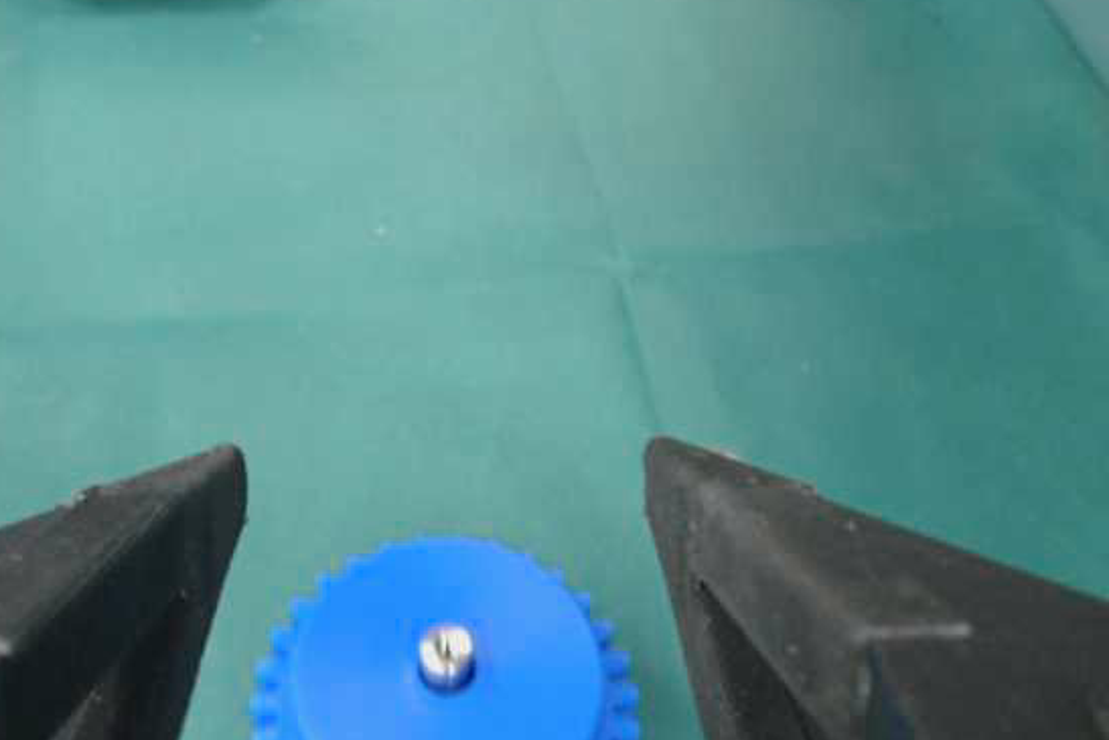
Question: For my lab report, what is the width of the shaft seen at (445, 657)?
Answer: Approximately 1.2 cm.

